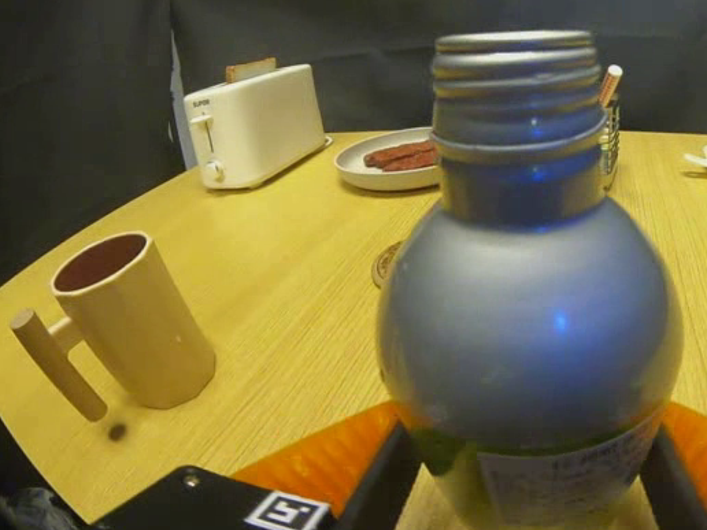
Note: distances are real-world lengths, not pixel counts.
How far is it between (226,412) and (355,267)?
0.185 metres

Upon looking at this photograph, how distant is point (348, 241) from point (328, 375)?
0.640ft

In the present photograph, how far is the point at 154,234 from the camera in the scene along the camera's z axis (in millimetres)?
600

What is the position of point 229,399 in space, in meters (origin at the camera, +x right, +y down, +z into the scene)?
(-0.090, 0.100, 0.283)

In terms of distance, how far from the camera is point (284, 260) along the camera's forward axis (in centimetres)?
43.6

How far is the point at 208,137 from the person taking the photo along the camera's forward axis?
23.92 inches

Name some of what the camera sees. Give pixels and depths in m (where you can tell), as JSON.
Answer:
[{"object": "white toaster", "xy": [254, 122], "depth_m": 0.606}, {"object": "silvery-blue bottle", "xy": [528, 332], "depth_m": 0.071}, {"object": "beige cup", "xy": [134, 318]}, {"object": "small holder", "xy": [611, 118]}, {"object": "round coaster", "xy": [385, 263]}]

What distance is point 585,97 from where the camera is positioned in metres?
0.064

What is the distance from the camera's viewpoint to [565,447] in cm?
7.5

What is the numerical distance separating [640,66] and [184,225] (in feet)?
2.596

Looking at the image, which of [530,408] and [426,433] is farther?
[426,433]

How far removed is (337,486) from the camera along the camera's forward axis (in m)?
0.104

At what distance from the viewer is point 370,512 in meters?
0.098

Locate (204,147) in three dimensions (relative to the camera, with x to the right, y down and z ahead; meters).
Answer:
(-0.232, -0.182, 0.619)

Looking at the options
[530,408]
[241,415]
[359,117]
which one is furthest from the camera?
[359,117]

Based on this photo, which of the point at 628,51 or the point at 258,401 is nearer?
the point at 258,401

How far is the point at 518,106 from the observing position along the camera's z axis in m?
0.065

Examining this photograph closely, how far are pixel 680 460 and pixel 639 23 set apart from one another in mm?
806
